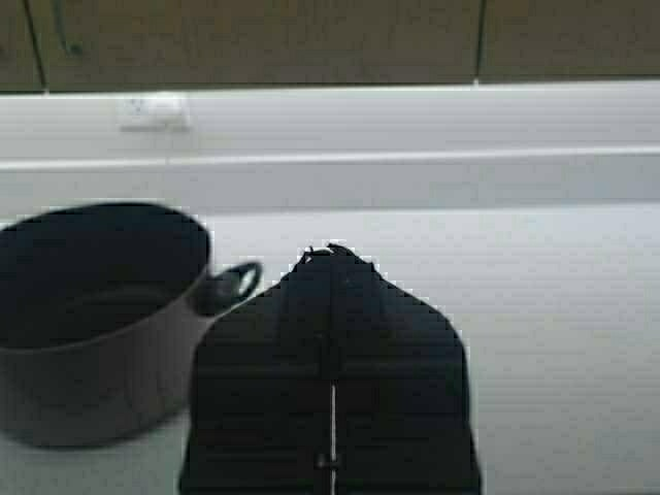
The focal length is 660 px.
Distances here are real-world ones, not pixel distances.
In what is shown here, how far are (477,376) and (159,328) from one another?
32.3cm

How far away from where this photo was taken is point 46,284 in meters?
0.725

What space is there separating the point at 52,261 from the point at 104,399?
219 millimetres

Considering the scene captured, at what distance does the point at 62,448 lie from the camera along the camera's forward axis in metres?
0.591

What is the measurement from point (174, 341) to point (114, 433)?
96 mm

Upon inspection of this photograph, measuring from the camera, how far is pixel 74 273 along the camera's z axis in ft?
2.432

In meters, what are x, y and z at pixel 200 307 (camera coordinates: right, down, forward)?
(-0.154, 0.076, 0.643)

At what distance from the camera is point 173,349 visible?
1.999 ft

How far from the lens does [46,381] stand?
546 millimetres

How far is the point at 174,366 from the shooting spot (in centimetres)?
61.4

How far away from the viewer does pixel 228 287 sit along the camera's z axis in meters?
0.645

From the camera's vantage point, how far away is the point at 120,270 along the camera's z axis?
0.760 meters

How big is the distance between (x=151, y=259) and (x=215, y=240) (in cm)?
16.3

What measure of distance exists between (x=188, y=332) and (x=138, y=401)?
2.95 inches

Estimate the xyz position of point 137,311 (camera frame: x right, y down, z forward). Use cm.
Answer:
(-25.0, 9.3, 74.6)

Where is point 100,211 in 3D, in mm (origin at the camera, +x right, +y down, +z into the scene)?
(-285, -20, 728)

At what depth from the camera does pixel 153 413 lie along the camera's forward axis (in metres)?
0.606

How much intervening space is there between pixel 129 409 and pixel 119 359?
2.18 inches
